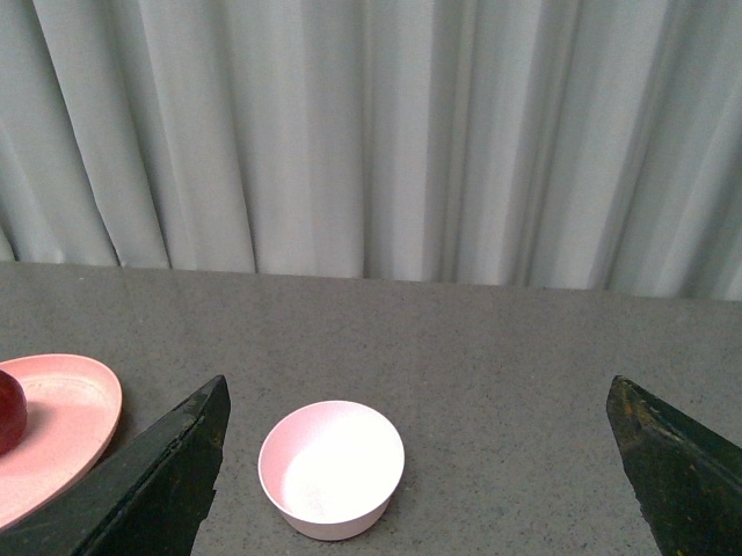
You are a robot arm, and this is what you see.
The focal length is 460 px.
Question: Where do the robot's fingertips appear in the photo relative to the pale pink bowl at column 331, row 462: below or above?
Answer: above

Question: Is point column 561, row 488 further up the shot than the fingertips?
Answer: no

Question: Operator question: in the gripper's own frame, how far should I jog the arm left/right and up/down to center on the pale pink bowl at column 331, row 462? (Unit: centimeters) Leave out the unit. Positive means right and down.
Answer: [-4.7, 29.4]

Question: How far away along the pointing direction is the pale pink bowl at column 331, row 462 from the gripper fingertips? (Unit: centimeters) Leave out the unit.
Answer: 21.5

